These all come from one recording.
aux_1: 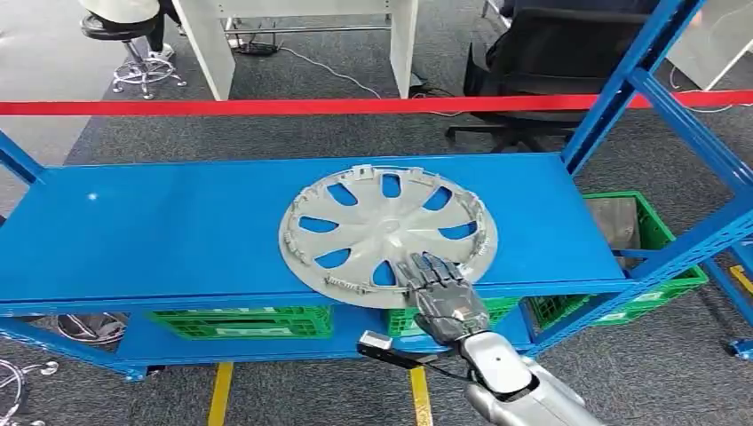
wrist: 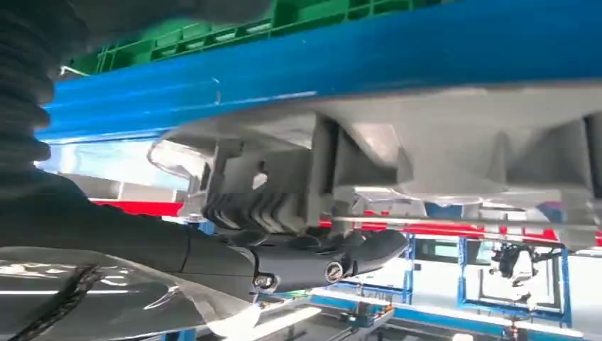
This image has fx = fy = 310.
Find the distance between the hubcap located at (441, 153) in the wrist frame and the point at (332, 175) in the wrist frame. 1.6 in.
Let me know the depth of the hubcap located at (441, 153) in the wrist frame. 4.4 in.
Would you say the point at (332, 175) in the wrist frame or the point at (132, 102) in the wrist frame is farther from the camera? The point at (132, 102) in the wrist frame.
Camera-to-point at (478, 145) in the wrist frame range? 4.2 in.
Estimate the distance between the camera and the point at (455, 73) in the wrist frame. 4.7 in.
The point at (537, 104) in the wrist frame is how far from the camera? 3.8 in.
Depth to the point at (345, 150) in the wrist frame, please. 4.7 in.
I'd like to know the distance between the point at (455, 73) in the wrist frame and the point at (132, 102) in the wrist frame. 7.2 in.
